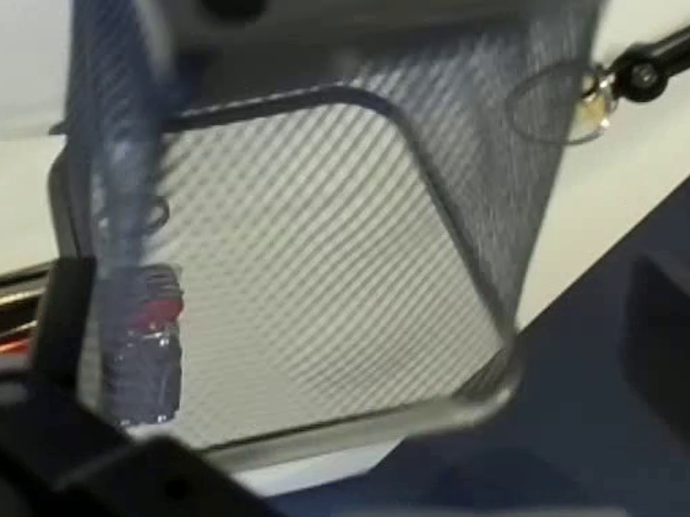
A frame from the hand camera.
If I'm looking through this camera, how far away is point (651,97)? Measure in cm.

approximately 32.2 cm

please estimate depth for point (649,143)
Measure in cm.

approximately 38.9 cm

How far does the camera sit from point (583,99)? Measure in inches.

approximately 12.5 in

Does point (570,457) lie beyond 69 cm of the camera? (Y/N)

Y

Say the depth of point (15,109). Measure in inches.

approximately 9.4 in

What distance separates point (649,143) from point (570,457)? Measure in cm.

approximately 70.5 cm

